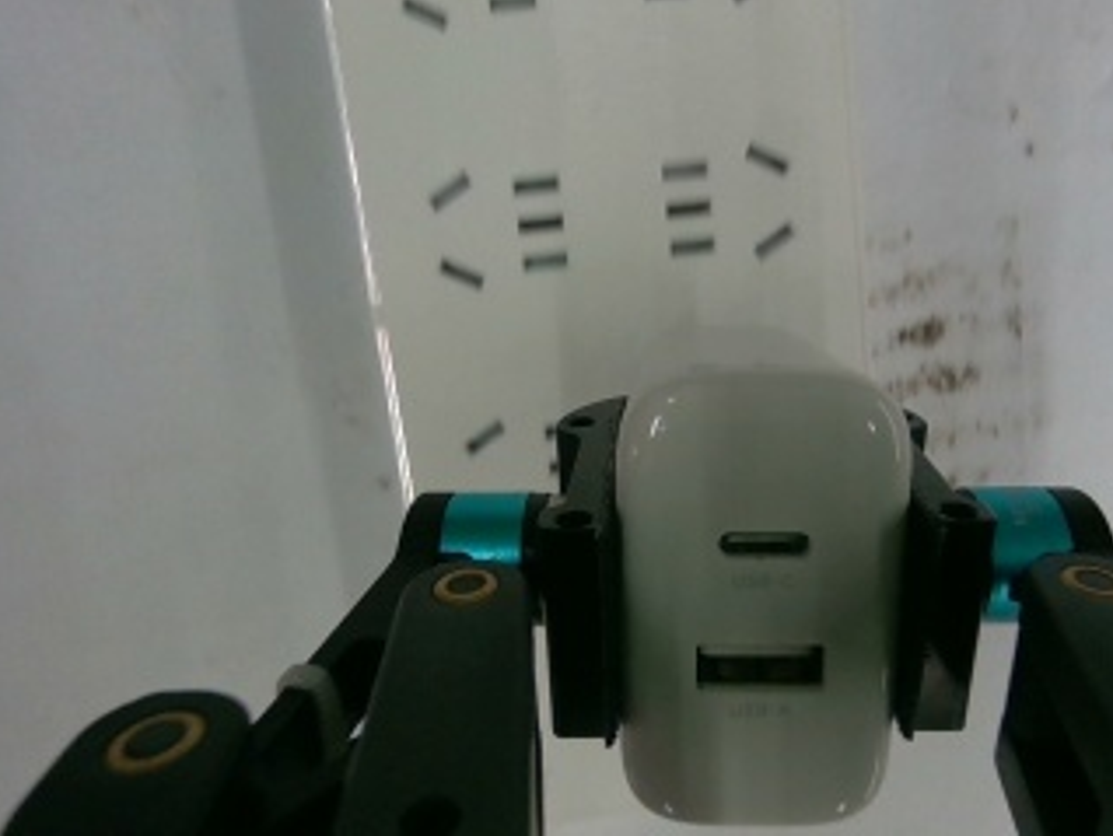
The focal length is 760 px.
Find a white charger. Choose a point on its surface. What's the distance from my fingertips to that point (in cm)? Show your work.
Where the fingertips would meet: pixel (713, 459), depth ≈ 11.2 cm
White charger: pixel (764, 442), depth ≈ 7.6 cm
Ahead = object depth - fingertip depth = 7.6 - 11.2 = -3.6 cm
Right of the fingertips ≈ 0.2 cm
Down from the fingertips ≈ -0.4 cm
Distance = sqrt(ahead^2 + right^2 + down^2) = sqrt((-3.6)^2 + 0.2^2 + (-0.4)^2) = 3.6 cm
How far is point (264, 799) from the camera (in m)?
0.056
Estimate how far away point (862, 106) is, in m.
0.157
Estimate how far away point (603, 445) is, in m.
0.092
